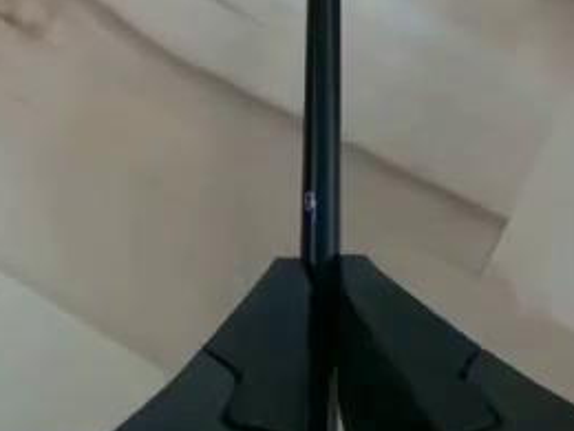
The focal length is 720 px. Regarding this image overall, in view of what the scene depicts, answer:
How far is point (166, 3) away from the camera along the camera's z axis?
0.499 feet

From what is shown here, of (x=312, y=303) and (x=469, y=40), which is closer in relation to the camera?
(x=312, y=303)

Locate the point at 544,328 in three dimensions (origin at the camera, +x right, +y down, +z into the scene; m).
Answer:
(0.051, 0.022, 0.144)

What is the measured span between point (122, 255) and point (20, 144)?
0.104ft

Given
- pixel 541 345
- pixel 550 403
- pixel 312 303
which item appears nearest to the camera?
pixel 550 403

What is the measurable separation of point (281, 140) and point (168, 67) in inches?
1.12

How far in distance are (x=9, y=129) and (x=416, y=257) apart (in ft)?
0.29

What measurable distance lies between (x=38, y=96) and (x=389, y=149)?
7.4 centimetres

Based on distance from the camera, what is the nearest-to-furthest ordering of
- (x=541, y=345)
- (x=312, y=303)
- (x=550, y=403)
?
(x=550, y=403) → (x=312, y=303) → (x=541, y=345)

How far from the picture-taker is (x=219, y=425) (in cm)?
6.1

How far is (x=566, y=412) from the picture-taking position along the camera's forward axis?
6.5 cm

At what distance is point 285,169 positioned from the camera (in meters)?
0.15

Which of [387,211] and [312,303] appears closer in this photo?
[312,303]

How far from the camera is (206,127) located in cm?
14.9

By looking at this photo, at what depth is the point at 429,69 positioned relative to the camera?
0.495 feet

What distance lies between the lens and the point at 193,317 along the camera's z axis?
144 millimetres

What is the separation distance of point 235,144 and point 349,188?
2.5 centimetres

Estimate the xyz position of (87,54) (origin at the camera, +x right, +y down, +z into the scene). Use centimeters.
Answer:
(-4.3, -3.4, 15.0)

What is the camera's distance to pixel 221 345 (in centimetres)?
7.6

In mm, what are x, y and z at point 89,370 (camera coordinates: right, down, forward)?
(-39, 30, 142)

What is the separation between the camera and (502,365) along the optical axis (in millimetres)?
73

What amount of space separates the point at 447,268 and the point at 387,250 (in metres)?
0.01

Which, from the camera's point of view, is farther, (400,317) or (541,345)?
(541,345)
